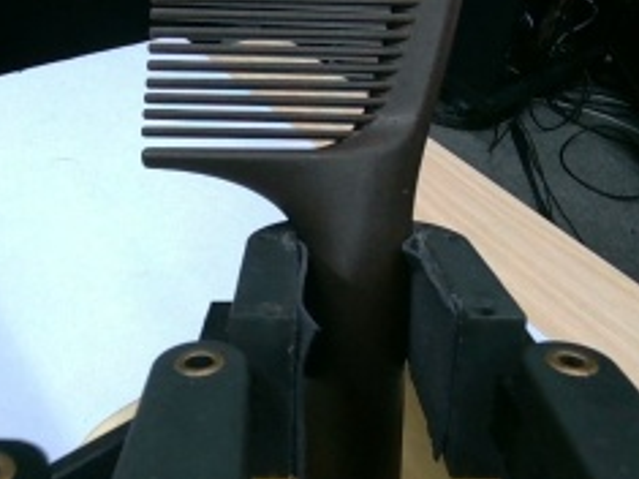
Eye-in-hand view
Relative to the camera, the dark comb seen at 368,115 sits at a depth of 9 cm.
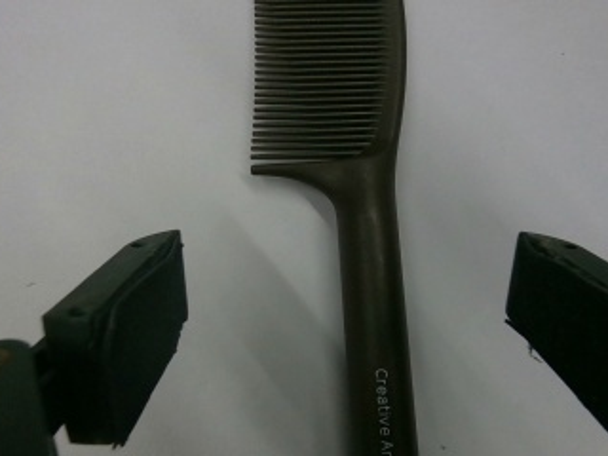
Relative to the camera, the comb seen at 367,219 sits at a depth of 12 cm.
